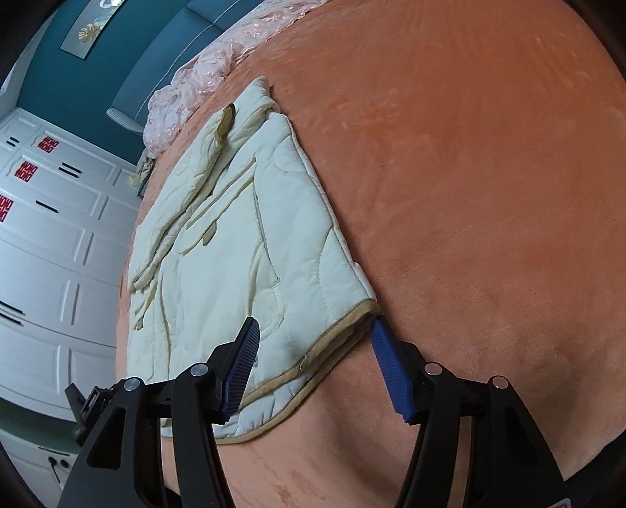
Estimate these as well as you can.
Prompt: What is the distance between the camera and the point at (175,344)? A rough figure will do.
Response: Around 208 millimetres.

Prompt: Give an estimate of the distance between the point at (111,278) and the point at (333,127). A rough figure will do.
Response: Around 1564 millimetres.

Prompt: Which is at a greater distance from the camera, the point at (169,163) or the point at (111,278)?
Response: The point at (111,278).

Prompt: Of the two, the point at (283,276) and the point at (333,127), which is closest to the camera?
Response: The point at (283,276).

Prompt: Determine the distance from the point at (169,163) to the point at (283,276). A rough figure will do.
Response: Around 922 millimetres.

